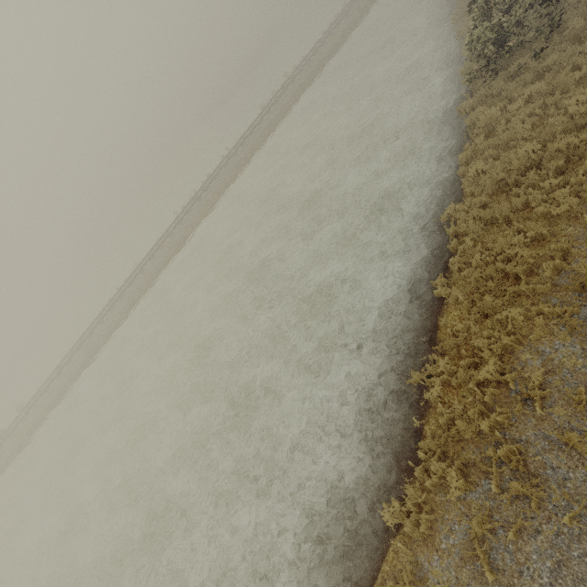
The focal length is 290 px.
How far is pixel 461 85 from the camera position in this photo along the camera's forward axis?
13.5 metres

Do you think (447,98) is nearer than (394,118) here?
Yes

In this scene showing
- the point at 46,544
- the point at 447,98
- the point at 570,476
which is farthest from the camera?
the point at 46,544

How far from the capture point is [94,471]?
52.7 ft

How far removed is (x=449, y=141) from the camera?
12039mm

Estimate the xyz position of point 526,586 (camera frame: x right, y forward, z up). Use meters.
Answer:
(3.81, 4.80, -4.80)

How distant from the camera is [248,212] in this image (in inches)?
857

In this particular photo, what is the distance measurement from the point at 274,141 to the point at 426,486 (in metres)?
27.4

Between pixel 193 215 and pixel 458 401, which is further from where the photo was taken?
pixel 193 215

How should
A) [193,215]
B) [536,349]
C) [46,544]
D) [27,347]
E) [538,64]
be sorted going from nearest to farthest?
1. [536,349]
2. [538,64]
3. [46,544]
4. [193,215]
5. [27,347]

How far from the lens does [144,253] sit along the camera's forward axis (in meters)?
35.0

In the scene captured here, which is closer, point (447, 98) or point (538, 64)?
point (538, 64)

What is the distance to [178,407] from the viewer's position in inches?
565

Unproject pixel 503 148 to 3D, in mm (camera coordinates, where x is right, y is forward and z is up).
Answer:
(7163, 10031, 4969)

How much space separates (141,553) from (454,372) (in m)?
12.8

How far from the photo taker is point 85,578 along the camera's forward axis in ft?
39.4
